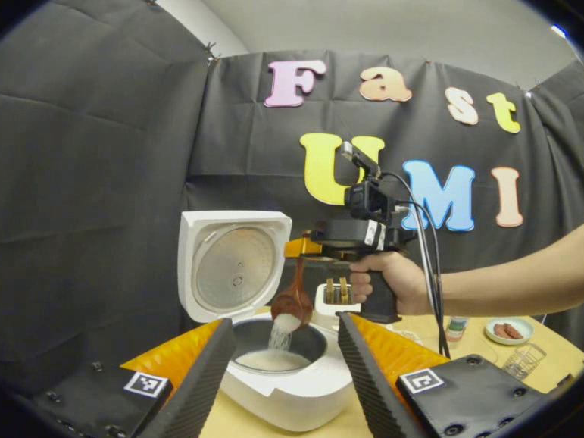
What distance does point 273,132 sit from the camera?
997mm

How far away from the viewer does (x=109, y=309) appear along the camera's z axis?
1.916 ft

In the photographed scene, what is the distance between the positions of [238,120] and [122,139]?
546mm

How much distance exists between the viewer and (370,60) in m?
0.93

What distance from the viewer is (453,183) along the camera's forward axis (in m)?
0.88

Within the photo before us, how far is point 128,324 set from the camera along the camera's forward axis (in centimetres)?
64.7

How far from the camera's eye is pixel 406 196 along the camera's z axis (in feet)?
3.04

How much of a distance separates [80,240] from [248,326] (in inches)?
22.32

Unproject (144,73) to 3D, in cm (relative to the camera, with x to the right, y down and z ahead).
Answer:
(-55.7, -63.6, 63.2)

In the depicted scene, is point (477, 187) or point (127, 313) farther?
point (477, 187)

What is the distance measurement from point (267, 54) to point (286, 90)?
0.33 metres

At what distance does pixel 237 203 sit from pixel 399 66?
3.694 feet

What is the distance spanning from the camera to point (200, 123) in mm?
999

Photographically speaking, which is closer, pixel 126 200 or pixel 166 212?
pixel 126 200

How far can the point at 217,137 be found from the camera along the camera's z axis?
3.288 feet

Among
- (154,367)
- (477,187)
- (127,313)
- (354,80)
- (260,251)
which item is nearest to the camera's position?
(154,367)

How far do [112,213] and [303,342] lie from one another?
2.347 feet

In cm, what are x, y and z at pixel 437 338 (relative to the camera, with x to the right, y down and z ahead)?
(48.7, 44.7, 60.2)

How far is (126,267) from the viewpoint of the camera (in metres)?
0.68

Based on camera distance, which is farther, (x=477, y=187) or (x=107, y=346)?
(x=477, y=187)

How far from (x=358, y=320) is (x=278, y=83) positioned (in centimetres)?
119.9

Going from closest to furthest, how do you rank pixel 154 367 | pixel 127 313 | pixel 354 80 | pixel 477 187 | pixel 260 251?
1. pixel 154 367
2. pixel 260 251
3. pixel 127 313
4. pixel 477 187
5. pixel 354 80

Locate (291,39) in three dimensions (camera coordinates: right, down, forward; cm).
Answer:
(2.2, -216.0, 188.3)
